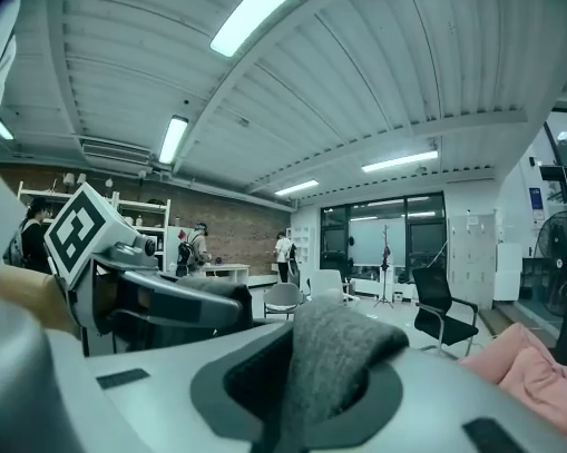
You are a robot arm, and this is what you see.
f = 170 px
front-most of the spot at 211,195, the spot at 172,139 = spot at 172,139
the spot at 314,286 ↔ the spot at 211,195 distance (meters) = 3.60
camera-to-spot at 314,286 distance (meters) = 2.04
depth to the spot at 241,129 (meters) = 2.47
